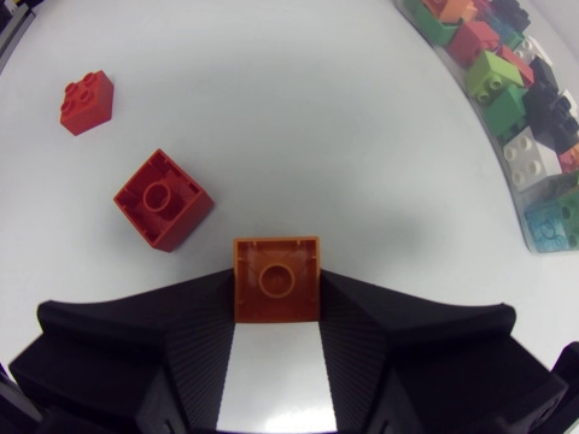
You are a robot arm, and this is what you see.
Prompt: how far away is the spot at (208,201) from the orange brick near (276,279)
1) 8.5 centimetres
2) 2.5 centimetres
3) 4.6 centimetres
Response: 3

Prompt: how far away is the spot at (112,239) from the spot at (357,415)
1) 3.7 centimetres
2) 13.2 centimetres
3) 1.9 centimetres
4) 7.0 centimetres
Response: 2

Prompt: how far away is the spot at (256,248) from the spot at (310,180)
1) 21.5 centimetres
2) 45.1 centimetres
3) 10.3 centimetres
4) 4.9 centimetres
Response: 4

